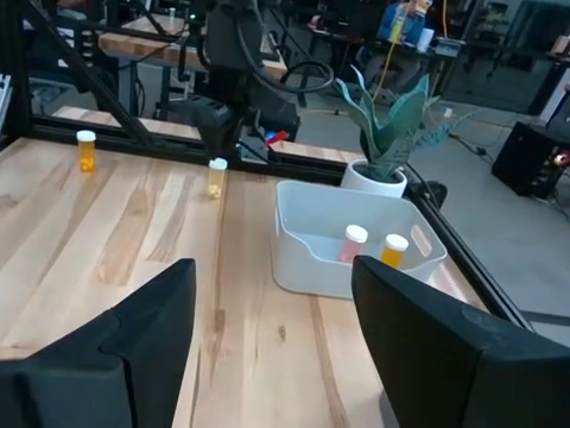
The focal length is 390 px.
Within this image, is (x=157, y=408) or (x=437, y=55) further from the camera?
(x=437, y=55)

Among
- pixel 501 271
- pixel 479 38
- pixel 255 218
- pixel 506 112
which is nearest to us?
pixel 255 218

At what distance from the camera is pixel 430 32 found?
369.6 centimetres

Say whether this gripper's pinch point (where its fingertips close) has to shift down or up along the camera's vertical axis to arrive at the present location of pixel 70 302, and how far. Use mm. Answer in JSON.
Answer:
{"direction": "down", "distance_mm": 71}

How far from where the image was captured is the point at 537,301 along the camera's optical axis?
2.025m

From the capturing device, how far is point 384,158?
0.575 m

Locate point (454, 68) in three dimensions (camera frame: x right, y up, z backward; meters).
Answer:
(1.770, 1.537, -4.253)

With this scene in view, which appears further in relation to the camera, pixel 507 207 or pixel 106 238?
pixel 507 207

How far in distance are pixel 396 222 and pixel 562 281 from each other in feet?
7.148

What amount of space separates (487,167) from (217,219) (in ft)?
11.906

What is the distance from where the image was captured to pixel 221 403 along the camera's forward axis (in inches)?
12.61

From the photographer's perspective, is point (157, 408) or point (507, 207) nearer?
point (157, 408)

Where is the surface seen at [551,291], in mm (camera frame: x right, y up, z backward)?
(1362, -400, -2127)

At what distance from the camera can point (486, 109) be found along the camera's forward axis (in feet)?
14.928

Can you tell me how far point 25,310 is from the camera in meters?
0.346

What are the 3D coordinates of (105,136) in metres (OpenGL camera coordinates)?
(-0.322, 0.139, -0.663)

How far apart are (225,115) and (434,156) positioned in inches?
136.10

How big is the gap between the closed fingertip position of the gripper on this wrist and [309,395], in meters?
0.279

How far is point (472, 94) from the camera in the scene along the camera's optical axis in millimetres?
4453

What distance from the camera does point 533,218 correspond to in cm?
288.3

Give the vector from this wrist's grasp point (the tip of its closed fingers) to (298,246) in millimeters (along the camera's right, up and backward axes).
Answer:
(14, -17, -311)

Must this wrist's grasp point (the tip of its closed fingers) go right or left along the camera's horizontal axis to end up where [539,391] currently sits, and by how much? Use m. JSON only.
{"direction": "right", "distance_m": 0.033}

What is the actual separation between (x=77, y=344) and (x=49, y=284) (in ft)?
1.271

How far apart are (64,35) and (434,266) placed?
24.53 inches

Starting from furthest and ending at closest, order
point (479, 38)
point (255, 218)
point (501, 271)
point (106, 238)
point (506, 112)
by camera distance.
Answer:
point (506, 112), point (479, 38), point (501, 271), point (255, 218), point (106, 238)

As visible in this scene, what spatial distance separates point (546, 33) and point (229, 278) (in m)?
5.038

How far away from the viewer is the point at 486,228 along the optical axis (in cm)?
258.2
